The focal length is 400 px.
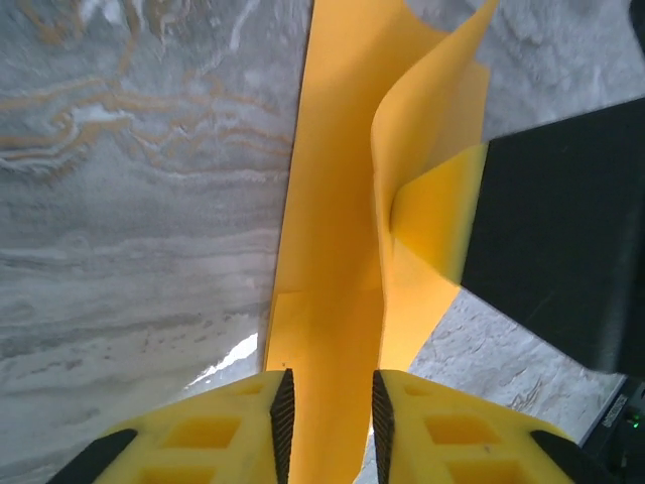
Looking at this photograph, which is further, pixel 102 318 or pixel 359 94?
pixel 359 94

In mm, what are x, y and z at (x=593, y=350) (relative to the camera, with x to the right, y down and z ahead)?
(53, 21, 78)

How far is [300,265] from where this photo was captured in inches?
4.66

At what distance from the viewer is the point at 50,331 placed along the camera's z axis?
0.265ft

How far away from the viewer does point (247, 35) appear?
0.10 metres

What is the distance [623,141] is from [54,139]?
0.11 m

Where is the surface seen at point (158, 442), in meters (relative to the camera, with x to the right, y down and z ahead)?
(-0.026, 0.031, 0.060)

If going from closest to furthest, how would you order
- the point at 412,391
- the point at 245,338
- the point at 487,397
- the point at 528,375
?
the point at 412,391 < the point at 245,338 < the point at 487,397 < the point at 528,375

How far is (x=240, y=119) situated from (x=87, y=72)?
0.114 ft

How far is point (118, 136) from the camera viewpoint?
8.5 centimetres

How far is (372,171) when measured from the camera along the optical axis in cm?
13.3

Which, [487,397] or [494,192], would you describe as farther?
[487,397]

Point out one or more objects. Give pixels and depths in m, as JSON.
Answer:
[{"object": "paper", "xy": [333, 202], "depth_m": 0.124}]

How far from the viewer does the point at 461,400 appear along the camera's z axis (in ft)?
0.24

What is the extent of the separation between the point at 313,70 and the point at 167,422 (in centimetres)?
9.7

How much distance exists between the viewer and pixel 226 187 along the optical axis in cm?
10.2

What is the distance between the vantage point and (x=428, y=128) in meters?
0.14

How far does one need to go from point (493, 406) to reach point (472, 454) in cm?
1.5
